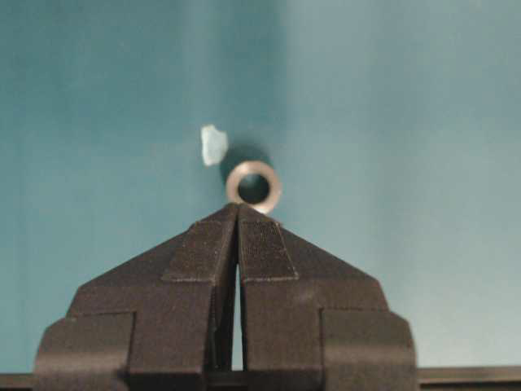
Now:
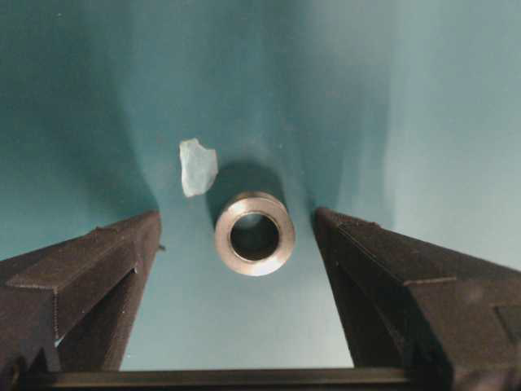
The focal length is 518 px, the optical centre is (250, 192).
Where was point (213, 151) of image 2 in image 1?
[225, 133]
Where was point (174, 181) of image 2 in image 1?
[198, 154]
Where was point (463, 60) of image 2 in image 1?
[385, 69]
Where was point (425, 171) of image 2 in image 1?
[365, 143]
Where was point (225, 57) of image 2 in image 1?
[230, 72]
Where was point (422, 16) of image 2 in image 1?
[356, 42]
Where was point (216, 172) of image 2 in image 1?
[226, 147]
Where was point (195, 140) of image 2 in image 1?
[212, 126]
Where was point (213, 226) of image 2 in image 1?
[224, 183]
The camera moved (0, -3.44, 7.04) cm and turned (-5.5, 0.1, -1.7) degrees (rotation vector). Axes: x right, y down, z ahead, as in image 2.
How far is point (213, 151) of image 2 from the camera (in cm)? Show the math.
Same point in image 1: (225, 133)
Lens distortion: small
With the camera's turn undone = (225, 133) rotated by (5.5, -0.1, 1.7) degrees = (226, 81)
Shift in y = 81 - 151 = -70 px
Pixels from centre = 81 - 192 = -111 px
Depth = (focal length * move down - pixels from centre * move ahead) / shift = (518 * (-3.44) - (-111) * 7.04) / (-70) = (-1781.92 - (-781.44)) / (-70) = -1000.48 / (-70) = 14.3 cm
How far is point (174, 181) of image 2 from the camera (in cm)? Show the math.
Same point in image 1: (198, 154)
Lens distortion: small
With the camera's turn undone = (198, 154) rotated by (5.5, -0.1, 1.7) degrees = (198, 102)
Shift in y = 102 - 181 = -79 px
Pixels from centre = 102 - 192 = -90 px
Depth = (focal length * move down - pixels from centre * move ahead) / shift = (518 * (-3.44) - (-90) * 7.04) / (-79) = (-1781.92 - (-633.6)) / (-79) = -1148.32 / (-79) = 14.5 cm
